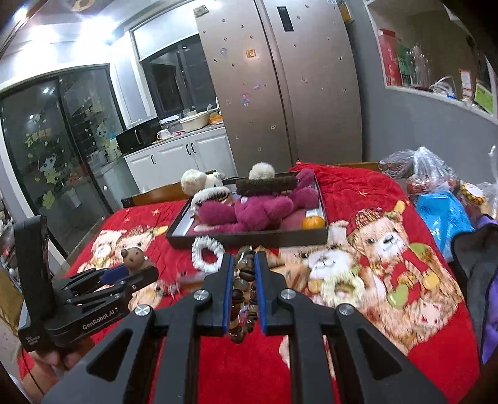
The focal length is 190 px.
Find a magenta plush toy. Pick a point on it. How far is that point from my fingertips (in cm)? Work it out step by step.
Where the fingertips would meet: pixel (245, 260), depth ≈ 12.9 cm
Magenta plush toy: pixel (251, 213), depth ≈ 33.1 cm
Ahead = object depth − fingertip depth = 33.1 − 12.9 = 20.2 cm
Right of the fingertips ≈ 1.2 cm
Down from the fingertips ≈ -2.6 cm
Straight-line distance = √(ahead² + right² + down²) = √(20.2² + 1.2² + (-2.6)²) = 20.4 cm
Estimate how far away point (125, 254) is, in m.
0.178
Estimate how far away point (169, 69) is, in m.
1.659
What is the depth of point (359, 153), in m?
1.089
